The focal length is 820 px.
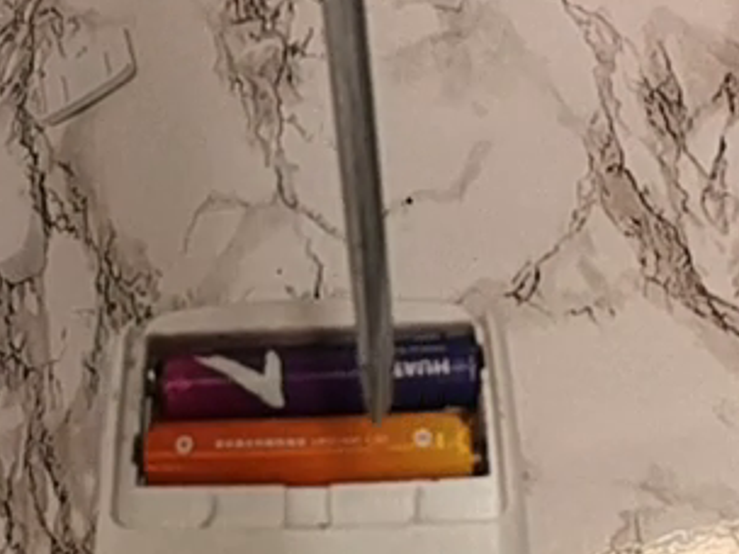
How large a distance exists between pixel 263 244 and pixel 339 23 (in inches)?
8.48

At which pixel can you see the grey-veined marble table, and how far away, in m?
[723,302], 0.230 m

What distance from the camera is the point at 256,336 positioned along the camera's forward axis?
111 mm

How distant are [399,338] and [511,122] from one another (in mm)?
181

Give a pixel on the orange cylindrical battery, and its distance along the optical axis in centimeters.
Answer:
(309, 450), 10.1 centimeters

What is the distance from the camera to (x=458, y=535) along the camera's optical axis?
3.66 inches

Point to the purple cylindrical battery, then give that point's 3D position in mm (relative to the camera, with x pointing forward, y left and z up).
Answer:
[297, 377], at (108, 9, -13)

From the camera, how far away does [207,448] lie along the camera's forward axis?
0.102 metres

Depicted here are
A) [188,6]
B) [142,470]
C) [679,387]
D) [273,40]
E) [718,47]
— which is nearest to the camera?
[142,470]

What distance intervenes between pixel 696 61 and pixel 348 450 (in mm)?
220

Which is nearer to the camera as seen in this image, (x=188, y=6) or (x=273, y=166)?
(x=273, y=166)

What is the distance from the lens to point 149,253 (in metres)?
0.299

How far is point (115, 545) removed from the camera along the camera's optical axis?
0.306 feet

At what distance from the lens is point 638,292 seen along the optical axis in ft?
0.784

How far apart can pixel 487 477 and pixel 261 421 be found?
0.030m

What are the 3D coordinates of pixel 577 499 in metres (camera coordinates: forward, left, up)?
(0.221, -0.059, -0.062)

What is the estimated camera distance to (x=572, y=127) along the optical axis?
26.7 centimetres

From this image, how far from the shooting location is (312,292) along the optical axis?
272 millimetres

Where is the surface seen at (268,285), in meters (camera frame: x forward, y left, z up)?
(0.278, 0.034, -0.003)

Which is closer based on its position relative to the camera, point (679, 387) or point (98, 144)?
point (679, 387)
